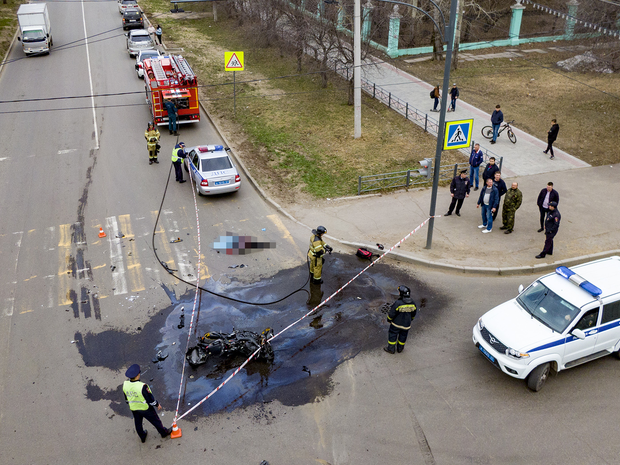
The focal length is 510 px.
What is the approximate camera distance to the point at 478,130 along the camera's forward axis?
73.3ft

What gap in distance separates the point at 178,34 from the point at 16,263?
2902 cm

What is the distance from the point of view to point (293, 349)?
1056 cm

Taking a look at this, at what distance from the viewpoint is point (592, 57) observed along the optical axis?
30285mm

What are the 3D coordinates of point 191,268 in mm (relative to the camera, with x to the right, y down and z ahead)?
(-3129, 956, 13445)

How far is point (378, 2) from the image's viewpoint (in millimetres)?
26423

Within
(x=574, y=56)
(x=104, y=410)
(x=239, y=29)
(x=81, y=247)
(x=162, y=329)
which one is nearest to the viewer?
(x=104, y=410)

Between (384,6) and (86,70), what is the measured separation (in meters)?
17.9

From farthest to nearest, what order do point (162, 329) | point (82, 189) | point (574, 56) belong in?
point (574, 56)
point (82, 189)
point (162, 329)

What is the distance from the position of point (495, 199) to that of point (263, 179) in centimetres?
806

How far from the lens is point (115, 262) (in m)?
13.6

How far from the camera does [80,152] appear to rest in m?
20.6

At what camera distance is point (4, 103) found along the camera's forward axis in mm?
25273

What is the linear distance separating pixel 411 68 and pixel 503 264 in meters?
20.7

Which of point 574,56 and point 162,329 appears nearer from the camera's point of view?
point 162,329

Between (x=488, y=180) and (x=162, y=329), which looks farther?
(x=488, y=180)

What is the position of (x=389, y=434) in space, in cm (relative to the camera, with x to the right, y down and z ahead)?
(133, 339, 862)

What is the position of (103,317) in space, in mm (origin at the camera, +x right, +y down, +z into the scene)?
(-4718, 1937, 11624)

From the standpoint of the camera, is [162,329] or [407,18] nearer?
[162,329]

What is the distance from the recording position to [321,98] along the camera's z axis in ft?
86.4

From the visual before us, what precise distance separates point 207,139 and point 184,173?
3.88m

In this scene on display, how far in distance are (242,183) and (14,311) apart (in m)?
8.72

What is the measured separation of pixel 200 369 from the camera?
10002 millimetres
